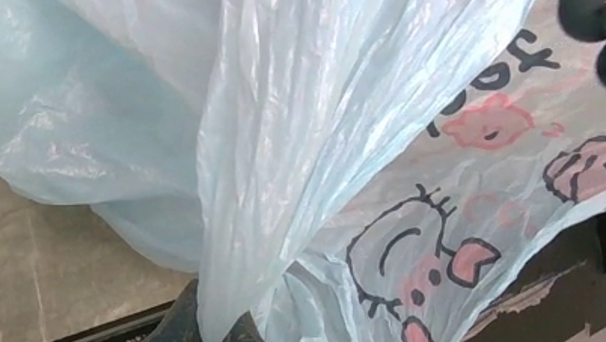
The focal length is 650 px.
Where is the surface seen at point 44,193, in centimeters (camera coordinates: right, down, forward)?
(-8.8, 0.8, 21.4)

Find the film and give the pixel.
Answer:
[314, 47]

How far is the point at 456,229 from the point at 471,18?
117 mm

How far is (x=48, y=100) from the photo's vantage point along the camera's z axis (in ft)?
0.669

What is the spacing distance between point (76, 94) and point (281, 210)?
0.128 meters

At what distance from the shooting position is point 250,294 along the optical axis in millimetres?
101

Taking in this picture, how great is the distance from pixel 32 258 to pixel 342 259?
0.116 meters

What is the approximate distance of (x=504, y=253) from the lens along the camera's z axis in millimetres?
208

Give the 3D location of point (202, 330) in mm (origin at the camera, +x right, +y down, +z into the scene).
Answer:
(-17, 26, 105)

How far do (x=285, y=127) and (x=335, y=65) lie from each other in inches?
0.45

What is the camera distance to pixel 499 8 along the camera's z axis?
108 mm

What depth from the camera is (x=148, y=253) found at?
258 millimetres

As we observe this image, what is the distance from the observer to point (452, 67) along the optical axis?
0.351ft

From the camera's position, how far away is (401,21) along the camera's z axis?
101 mm

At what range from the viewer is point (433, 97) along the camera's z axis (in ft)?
0.352
